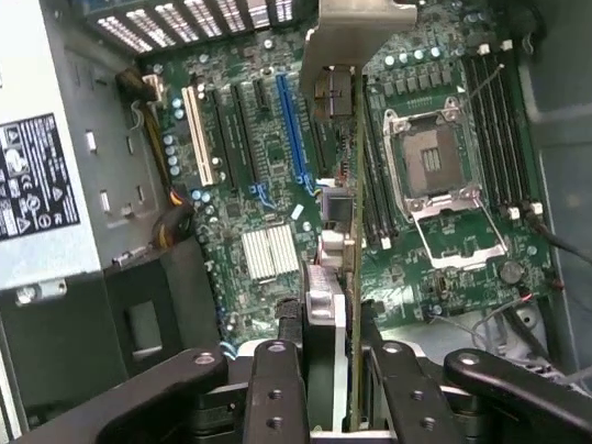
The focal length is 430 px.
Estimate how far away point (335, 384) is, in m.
0.120
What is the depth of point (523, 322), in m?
0.407
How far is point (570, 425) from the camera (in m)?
0.077
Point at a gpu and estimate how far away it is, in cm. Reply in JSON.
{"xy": [343, 214], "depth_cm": 13.7}
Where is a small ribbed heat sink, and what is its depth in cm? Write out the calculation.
Position in the image: (269, 253)
Edge pixels: (264, 228), (275, 276)
Size in the image = sqrt((275 - 264)^2 + (276 - 228)^2) = 49 px
Actual size: about 4.3 cm
Distance from the camera = focal length * actual size / size in the image = 430 * 4.3 / 49 = 37.7 cm
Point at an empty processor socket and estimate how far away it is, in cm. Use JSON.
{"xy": [432, 159], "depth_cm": 38.5}
